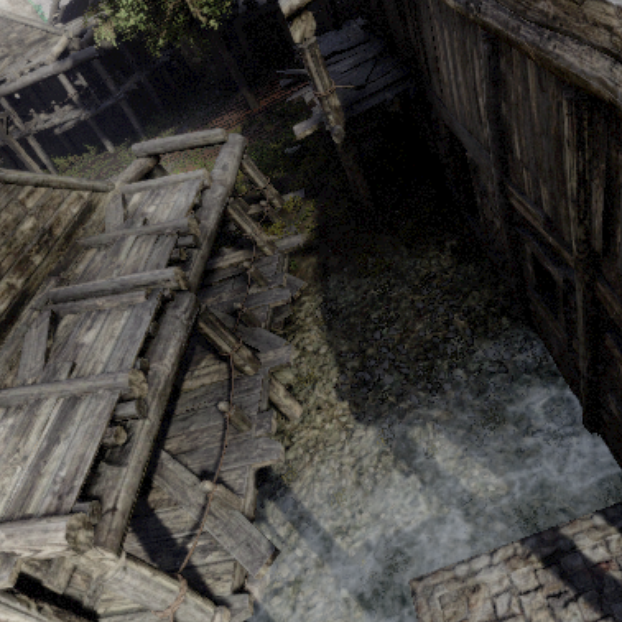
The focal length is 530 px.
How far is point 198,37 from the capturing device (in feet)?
84.5

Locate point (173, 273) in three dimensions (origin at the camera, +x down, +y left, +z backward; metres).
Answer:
(-0.63, 2.29, -9.32)

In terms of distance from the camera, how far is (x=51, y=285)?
998 cm

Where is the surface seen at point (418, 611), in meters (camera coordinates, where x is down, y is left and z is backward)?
(4.03, -1.47, -6.94)

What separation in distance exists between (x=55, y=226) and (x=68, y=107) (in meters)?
24.0

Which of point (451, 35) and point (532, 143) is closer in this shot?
point (532, 143)

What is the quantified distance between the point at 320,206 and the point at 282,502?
26.2ft

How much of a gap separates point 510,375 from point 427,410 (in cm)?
179

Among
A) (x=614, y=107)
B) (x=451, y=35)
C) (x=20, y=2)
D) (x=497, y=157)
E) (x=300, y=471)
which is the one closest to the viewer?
(x=614, y=107)

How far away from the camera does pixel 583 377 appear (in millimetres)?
7070

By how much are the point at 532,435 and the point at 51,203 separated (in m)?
10.2

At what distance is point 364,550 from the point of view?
9.26m

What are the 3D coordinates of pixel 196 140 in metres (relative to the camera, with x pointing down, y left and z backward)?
(-4.51, 2.95, -14.38)

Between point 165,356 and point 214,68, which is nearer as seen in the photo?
point 165,356

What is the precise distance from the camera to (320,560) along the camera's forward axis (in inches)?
376

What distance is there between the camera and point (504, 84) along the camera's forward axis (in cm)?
650

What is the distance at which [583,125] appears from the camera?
469cm

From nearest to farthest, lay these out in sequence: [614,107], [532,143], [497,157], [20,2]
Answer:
[614,107]
[532,143]
[497,157]
[20,2]

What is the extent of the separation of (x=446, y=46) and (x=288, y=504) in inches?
349

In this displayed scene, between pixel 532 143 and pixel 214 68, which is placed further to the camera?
pixel 214 68

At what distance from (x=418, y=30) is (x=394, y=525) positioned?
9.13 m

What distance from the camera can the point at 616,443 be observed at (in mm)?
6983

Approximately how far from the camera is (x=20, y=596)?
7.38 meters
